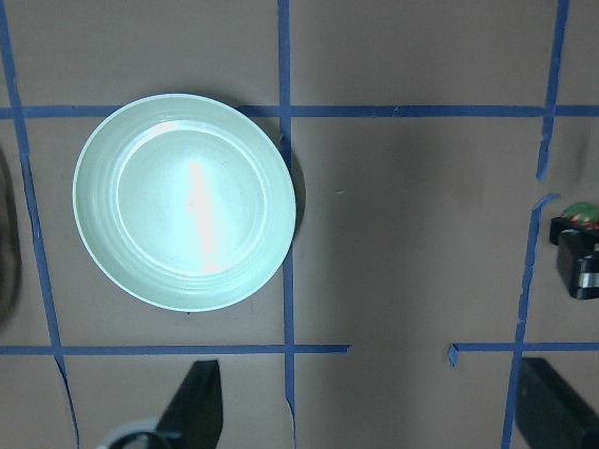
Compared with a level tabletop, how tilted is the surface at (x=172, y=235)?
3°.
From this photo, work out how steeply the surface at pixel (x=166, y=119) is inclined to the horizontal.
27°.
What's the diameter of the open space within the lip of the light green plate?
187 mm.
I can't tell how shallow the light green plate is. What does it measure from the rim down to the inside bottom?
20 mm.
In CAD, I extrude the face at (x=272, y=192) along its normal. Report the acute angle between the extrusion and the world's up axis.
27°.
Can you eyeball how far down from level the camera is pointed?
76°.
